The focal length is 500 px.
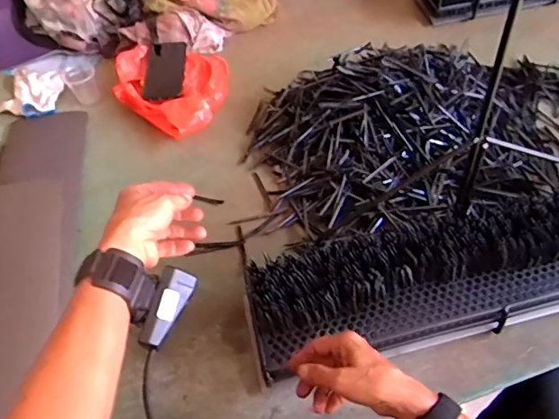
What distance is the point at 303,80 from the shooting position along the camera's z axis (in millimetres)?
920

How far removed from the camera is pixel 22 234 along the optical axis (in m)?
0.82

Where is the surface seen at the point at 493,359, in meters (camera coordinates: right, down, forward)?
(0.277, 0.193, 0.639)

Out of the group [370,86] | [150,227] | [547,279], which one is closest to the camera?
[150,227]

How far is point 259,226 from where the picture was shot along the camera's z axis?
32.02 inches

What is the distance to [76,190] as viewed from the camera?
0.87 m

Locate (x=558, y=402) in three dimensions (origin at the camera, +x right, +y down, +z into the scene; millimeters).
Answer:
(397, 274, 698)

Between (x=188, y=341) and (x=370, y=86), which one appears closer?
(x=188, y=341)

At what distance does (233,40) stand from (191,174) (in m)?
0.38

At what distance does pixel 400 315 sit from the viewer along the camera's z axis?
60.7 centimetres

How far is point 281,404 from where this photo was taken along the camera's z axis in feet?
2.07

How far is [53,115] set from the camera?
3.225ft

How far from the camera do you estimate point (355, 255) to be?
2.049 feet

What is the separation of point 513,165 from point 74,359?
0.71 metres

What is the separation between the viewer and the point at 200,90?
958 millimetres

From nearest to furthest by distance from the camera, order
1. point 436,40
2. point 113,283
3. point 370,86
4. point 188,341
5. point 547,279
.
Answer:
point 113,283 → point 547,279 → point 188,341 → point 370,86 → point 436,40

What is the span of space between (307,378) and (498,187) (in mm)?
468

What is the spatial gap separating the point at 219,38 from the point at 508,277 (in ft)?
2.52

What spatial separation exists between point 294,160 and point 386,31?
0.43m

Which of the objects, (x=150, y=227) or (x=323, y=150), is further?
(x=323, y=150)

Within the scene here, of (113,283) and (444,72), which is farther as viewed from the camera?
(444,72)

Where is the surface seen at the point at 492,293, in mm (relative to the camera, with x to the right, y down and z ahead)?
(273, 107, 631)

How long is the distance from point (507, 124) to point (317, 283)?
1.688ft
